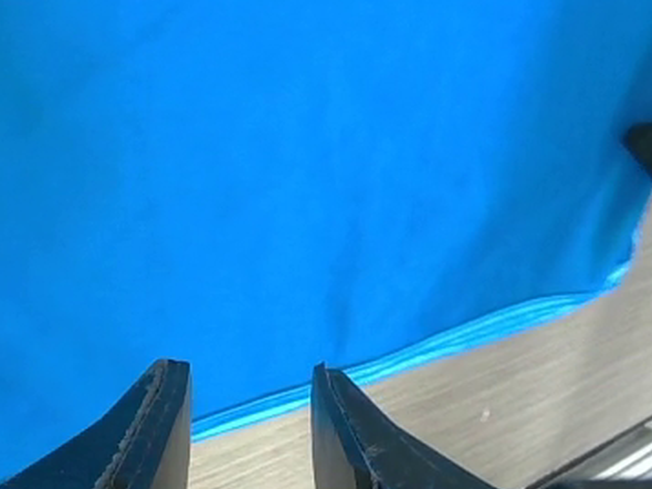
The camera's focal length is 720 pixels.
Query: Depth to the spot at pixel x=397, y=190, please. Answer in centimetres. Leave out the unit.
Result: 29.6
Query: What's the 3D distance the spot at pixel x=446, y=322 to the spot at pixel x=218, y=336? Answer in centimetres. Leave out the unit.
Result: 13.8
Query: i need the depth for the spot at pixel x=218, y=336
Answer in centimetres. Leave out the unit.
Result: 26.4
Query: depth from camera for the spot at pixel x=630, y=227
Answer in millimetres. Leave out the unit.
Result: 443
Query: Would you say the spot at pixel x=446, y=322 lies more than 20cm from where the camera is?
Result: yes
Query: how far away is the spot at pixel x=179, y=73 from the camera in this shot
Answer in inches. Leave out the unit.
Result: 8.4
